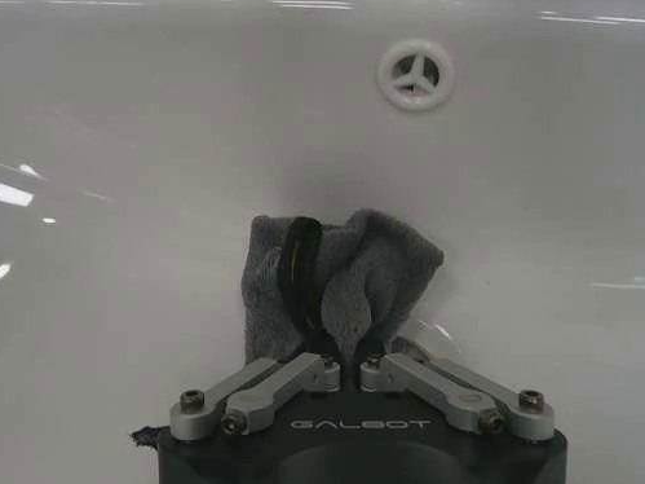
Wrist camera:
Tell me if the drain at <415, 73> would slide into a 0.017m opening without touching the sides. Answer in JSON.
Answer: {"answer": false}
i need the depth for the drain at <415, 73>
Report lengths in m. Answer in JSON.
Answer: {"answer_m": 0.179}
